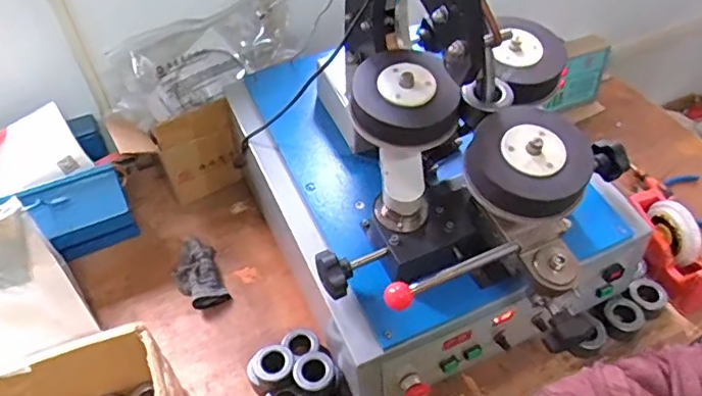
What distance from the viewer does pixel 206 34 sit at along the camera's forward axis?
3.506 feet

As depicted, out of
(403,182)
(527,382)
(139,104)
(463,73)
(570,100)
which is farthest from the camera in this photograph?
(570,100)

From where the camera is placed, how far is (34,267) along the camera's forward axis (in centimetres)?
90.3

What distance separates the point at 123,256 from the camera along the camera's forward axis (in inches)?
42.15

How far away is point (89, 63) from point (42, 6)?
122mm

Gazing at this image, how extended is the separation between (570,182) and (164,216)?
79.8 centimetres

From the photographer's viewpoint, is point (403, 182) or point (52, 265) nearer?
point (403, 182)

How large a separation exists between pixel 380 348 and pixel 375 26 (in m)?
0.45

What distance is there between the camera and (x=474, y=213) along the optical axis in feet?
2.49

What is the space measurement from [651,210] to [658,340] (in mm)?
218

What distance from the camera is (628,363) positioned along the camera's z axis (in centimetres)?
35.9

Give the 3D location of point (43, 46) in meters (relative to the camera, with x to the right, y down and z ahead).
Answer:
(-0.526, -0.259, 0.968)

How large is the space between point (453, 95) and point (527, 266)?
222 mm

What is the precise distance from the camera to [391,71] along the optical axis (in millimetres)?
700

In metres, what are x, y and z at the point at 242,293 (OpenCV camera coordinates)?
(-0.194, 0.170, 1.009)

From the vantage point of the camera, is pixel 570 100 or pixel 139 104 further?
pixel 570 100

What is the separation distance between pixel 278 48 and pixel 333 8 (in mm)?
215

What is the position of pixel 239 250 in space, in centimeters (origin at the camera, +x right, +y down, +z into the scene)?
(-21.2, 10.0, 107.6)

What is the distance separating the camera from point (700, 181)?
3.752 feet

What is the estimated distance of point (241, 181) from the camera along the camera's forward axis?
45.40 inches

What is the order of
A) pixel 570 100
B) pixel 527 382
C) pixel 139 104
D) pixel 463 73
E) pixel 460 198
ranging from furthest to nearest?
pixel 570 100, pixel 139 104, pixel 527 382, pixel 460 198, pixel 463 73

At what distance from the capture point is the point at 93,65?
1.03 meters

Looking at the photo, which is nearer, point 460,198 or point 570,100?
point 460,198
